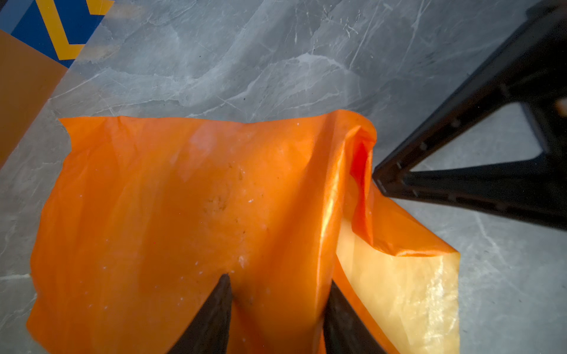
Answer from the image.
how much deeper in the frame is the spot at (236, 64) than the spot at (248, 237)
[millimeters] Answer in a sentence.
Along the optical axis, the spot at (236, 64) lies beyond the spot at (248, 237) by 121 mm.
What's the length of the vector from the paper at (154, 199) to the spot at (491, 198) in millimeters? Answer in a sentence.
Between the paper at (154, 199) and the spot at (491, 198), the distance is 158 mm.
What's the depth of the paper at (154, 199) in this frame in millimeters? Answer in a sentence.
Along the camera's viewing axis, the paper at (154, 199) is 112 mm out.
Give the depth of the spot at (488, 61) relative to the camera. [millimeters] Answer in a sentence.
The spot at (488, 61) appears at a camera distance of 75 mm.
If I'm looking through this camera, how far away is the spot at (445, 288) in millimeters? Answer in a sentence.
Along the camera's viewing axis, the spot at (445, 288) is 131 mm out.
